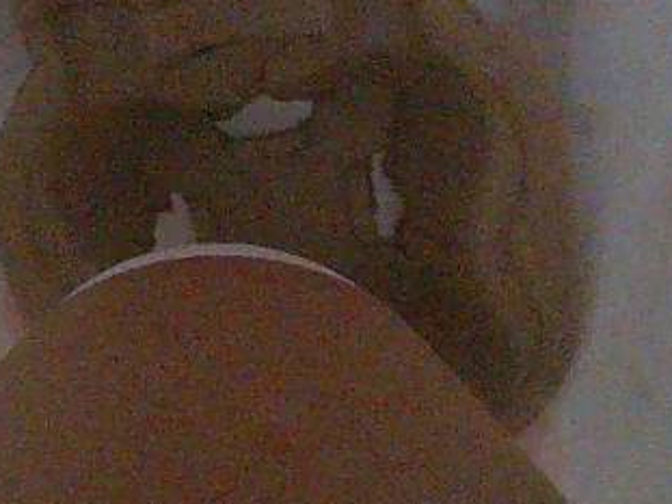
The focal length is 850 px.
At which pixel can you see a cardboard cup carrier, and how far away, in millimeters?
[273,176], 201 millimeters

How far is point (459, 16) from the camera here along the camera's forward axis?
181 millimetres

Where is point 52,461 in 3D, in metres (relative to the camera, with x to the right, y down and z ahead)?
(-0.024, 0.017, 0.068)

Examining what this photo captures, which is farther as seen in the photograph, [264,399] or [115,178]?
[115,178]

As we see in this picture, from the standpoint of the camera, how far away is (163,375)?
0.259 feet

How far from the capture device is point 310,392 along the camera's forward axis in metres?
0.076

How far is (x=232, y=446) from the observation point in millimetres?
65

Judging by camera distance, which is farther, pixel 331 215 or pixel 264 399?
pixel 331 215

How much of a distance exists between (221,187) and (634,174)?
0.095 meters

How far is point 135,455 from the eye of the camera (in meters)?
0.064

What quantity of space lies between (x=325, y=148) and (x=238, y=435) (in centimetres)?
13.8

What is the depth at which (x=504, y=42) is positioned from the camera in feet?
0.609

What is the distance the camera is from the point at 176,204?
0.679ft

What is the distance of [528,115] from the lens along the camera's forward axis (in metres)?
0.189

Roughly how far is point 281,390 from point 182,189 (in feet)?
0.434

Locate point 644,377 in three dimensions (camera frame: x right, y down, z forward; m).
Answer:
(0.081, 0.034, 0.231)

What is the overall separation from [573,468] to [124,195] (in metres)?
0.145
